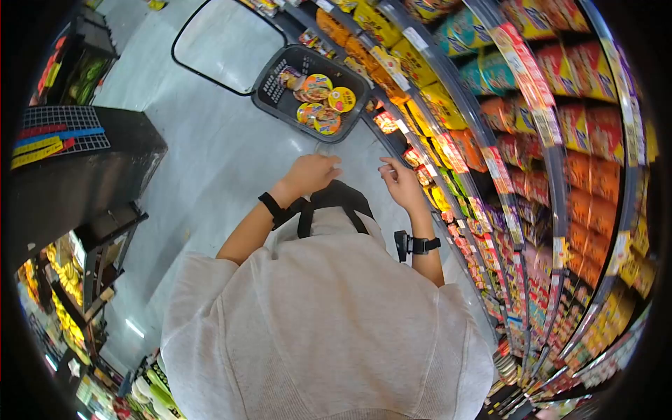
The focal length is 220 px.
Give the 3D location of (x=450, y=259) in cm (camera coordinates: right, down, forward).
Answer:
(120.4, 51.8, 202.7)

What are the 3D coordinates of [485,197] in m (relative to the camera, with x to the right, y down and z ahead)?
(0.777, -0.068, 0.931)

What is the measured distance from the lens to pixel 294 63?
1.03m

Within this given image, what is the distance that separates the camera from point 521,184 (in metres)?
0.56

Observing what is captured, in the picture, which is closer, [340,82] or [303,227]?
[303,227]

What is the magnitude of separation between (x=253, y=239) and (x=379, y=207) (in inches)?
53.68

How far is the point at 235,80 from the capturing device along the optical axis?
4.020ft

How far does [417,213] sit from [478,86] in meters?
0.45

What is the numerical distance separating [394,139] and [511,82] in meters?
1.05

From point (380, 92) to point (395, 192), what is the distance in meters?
0.82

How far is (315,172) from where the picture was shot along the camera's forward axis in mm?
454

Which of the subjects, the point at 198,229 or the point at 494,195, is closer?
the point at 494,195

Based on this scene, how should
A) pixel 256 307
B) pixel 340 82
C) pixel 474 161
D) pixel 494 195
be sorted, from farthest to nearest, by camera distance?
1. pixel 340 82
2. pixel 494 195
3. pixel 474 161
4. pixel 256 307

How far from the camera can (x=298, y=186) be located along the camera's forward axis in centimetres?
44.2

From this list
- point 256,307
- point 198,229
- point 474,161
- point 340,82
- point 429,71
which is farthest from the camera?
point 198,229

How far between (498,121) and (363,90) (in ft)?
2.36

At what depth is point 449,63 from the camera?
1.545 feet

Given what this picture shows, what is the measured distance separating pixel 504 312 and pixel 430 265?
2.46 meters

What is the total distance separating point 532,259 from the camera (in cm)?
72.3

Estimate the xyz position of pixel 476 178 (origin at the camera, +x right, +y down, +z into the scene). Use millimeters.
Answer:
(693, -161, 897)

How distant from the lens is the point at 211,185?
1351mm

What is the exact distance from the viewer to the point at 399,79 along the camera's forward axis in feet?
2.42

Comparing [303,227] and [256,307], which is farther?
[303,227]
